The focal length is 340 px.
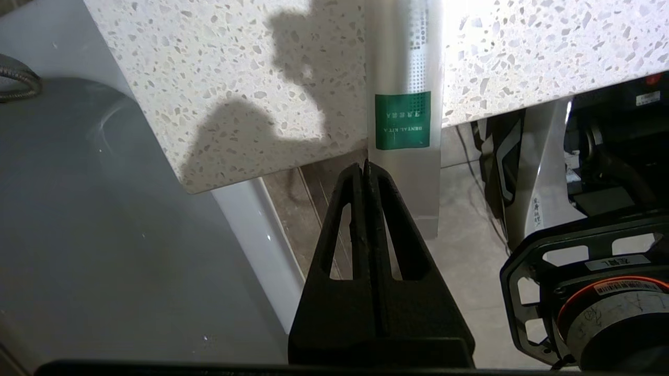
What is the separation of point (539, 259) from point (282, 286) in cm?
39.1

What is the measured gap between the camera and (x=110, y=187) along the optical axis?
0.963 metres

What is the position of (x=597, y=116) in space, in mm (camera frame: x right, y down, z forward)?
(605, -176, 782)

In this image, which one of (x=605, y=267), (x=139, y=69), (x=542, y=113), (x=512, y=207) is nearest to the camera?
(x=139, y=69)

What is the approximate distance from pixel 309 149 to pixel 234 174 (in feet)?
0.171

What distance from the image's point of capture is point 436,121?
172 millimetres

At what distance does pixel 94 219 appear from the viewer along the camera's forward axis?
100.8cm

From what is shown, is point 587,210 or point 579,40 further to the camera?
point 587,210

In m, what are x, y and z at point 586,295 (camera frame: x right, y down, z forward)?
(0.197, 0.081, 0.265)

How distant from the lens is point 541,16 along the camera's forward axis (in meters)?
0.152

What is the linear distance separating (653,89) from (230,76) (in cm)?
90.9

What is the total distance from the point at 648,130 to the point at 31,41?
113.5 centimetres

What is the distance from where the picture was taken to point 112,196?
0.977 meters

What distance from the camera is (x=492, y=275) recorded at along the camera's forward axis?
1.244m

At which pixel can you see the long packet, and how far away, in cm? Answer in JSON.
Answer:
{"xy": [405, 112], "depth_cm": 16.7}

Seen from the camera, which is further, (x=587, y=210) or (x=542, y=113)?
(x=587, y=210)

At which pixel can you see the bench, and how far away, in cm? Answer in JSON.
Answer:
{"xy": [235, 78], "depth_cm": 18.6}

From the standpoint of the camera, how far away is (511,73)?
16.4cm

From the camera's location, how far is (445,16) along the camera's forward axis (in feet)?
0.519
